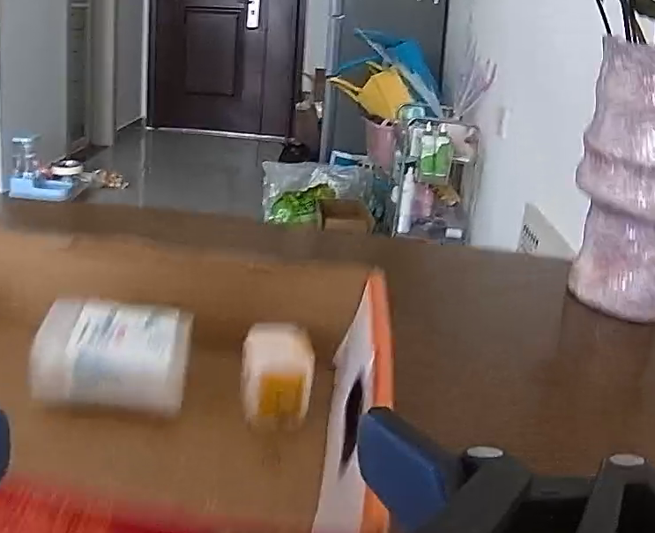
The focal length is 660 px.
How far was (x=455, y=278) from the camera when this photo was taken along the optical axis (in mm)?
612

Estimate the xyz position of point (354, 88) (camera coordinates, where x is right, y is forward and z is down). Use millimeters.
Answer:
(137, 2818, -774)

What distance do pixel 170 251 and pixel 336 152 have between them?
9.455 ft

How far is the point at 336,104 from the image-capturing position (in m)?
3.137

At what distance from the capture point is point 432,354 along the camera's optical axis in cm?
46.9

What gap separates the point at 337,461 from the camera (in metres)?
0.304

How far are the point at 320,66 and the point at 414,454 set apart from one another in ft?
16.031

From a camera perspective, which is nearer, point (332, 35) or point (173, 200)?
point (332, 35)

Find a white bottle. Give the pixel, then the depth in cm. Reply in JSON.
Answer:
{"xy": [110, 362], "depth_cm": 33.1}

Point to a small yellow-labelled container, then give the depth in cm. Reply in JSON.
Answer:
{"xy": [278, 384], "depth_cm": 34.7}

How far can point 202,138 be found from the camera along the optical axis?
478.4 centimetres

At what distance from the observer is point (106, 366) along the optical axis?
1.082 feet

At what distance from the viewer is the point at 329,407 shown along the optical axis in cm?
38.6

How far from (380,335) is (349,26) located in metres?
2.914

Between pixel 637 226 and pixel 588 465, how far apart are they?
0.878 feet

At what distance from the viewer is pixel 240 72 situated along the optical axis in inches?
188.23

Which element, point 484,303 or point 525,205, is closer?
point 484,303

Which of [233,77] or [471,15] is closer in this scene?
[471,15]

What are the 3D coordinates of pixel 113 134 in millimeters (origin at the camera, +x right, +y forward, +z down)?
(-1426, 4196, -898)
